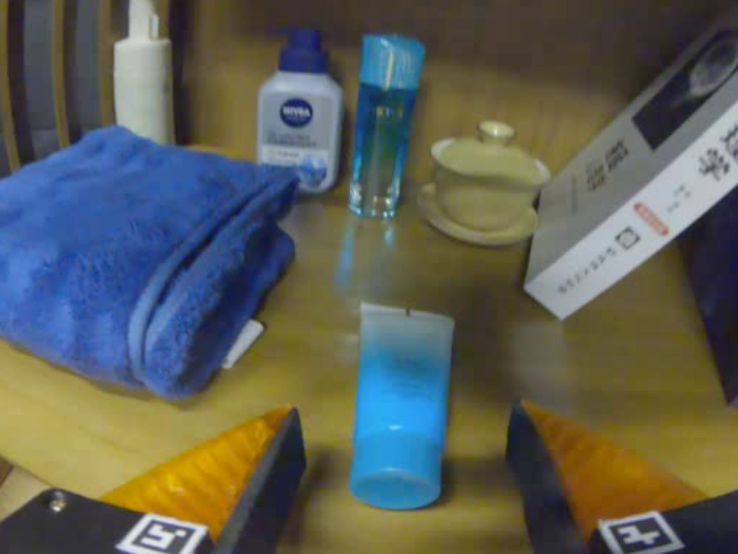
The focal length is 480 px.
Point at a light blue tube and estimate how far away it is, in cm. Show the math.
Position in the image: (401, 406)
Opposite edges: (354, 405), (446, 411)
Apparent size = √((446 − 354)² + (411 − 405)²) = 92 px
Actual size ≈ 3.3 cm
Depth = focal length × actual size / apparent size = 480 × 3.3 / 92 = 17.2 cm
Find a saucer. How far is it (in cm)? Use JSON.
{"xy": [487, 239], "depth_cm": 30.9}
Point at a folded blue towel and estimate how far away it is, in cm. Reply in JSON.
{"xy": [114, 253], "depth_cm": 16.3}
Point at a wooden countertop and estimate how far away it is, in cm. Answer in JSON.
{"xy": [607, 377], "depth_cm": 22.5}
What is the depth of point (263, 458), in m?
0.105
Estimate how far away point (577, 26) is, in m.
0.320
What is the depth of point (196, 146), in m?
0.414
